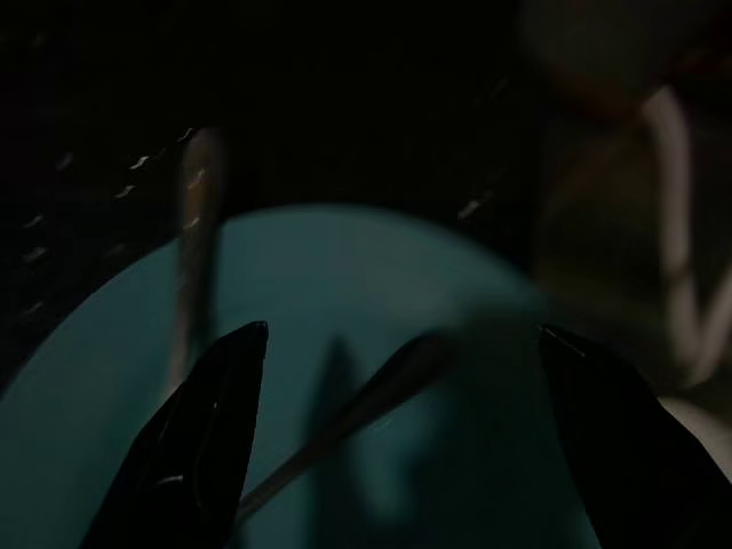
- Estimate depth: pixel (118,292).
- I'd say 15.5 cm.
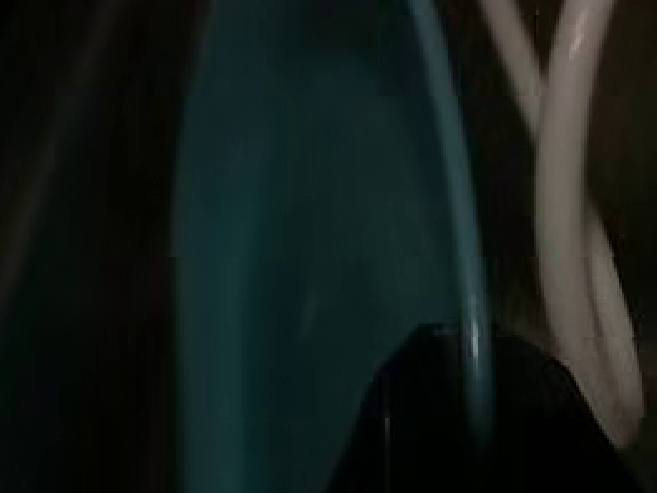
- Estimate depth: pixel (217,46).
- I'd say 21.4 cm.
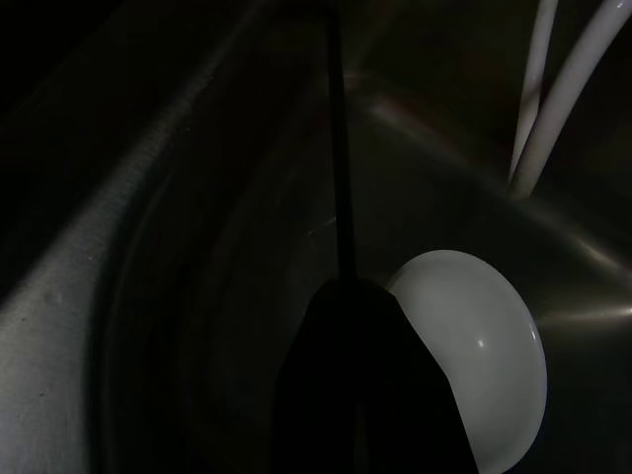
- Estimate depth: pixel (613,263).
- I'd say 34.7 cm.
